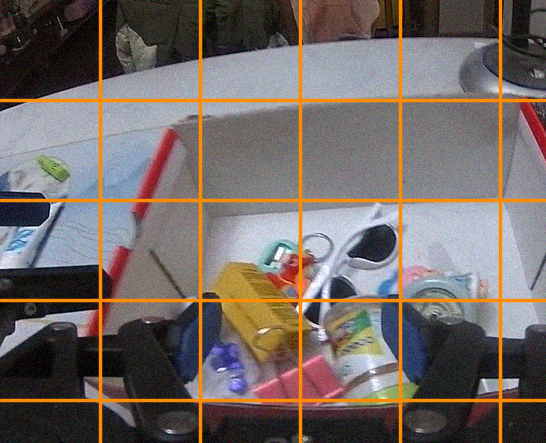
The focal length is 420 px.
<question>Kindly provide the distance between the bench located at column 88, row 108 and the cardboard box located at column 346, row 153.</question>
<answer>Roughly 499mm</answer>
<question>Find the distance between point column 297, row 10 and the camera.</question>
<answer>Roughly 1036mm</answer>
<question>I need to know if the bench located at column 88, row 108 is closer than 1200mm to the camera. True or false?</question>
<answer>True</answer>
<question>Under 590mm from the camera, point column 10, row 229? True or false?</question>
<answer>True</answer>
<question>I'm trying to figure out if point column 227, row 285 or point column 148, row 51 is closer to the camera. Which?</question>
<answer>Point column 227, row 285</answer>
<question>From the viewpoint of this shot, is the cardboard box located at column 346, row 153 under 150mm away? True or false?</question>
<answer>False</answer>
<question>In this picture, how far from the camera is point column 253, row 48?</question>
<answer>Roughly 1222mm</answer>
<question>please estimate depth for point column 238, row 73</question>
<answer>Roughly 590mm</answer>
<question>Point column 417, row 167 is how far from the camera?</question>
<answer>Roughly 326mm</answer>
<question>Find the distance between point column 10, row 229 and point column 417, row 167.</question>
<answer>Roughly 488mm</answer>
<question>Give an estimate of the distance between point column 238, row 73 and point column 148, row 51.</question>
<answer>Roughly 863mm</answer>
